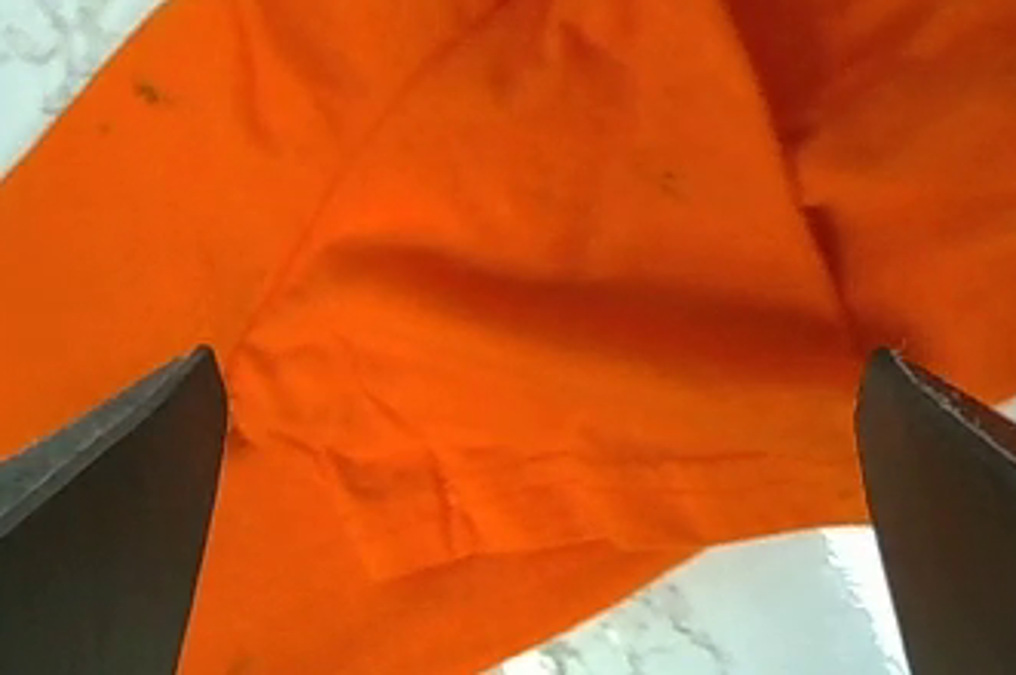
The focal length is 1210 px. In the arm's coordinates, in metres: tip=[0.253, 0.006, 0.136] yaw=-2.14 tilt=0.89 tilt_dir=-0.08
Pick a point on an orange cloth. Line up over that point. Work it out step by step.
Orange cloth: at (590, 105)
Spot straight below the gripper: (811, 270)
Offset right in the picture ≈ -0.052 m
Offset up in the picture ≈ 0.033 m
Picture right, in the arm's axes = (cos(yaw), sin(yaw)) = (cos(-2.14), sin(-2.14)) = (-0.539, -0.842)
Picture up, in the arm's axes = (-sin(yaw), cos(yaw)) = (0.842, -0.539)
Move = offset right × picture right + offset up × picture up = -0.052 × (-0.539, -0.842) + 0.033 × (0.842, -0.539) = (0.056, 0.026) m
New position = tip + move = (0.253, 0.006) + (0.056, 0.026) = (0.309, 0.032) m
Length of the move = √(0.056² + 0.026²) = 0.062 m
Lined up already (within 0.02 m)? 0.062 ≥ 0.02, so no
